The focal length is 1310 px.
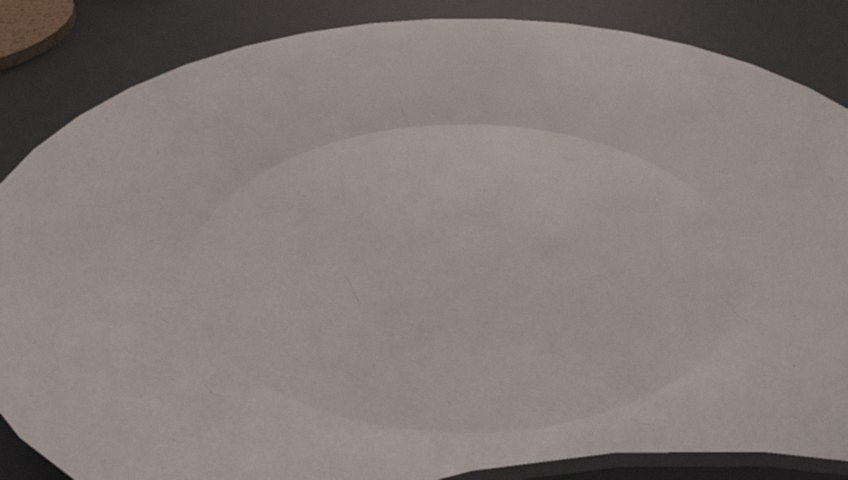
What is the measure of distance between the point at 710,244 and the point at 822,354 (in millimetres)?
53

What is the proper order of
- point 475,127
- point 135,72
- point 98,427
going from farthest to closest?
point 135,72 > point 475,127 > point 98,427

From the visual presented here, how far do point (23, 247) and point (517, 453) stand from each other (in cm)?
12.5

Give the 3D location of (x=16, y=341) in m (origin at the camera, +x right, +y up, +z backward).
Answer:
(-0.082, -0.020, -0.263)

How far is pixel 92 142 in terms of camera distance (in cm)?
33.5

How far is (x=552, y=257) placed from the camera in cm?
30.4

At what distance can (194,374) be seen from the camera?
26.3cm

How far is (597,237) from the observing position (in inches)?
12.24

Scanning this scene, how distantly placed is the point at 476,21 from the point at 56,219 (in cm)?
14.8

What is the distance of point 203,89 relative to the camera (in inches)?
14.23

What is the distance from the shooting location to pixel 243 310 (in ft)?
0.945

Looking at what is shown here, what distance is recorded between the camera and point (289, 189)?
332 mm

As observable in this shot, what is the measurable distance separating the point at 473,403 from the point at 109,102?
0.149 meters

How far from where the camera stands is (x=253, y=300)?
11.46 inches

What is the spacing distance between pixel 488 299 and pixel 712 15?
0.186 metres

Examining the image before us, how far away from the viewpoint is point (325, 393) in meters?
0.263

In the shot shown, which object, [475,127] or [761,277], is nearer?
[761,277]

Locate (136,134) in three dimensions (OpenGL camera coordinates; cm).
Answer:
(-7.5, 2.8, -34.1)

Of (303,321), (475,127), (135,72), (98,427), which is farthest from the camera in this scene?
(135,72)

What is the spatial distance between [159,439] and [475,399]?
0.206 feet

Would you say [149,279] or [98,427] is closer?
[98,427]

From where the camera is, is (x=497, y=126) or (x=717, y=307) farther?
(x=497, y=126)

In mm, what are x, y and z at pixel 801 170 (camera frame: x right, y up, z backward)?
(93, 17, -322)
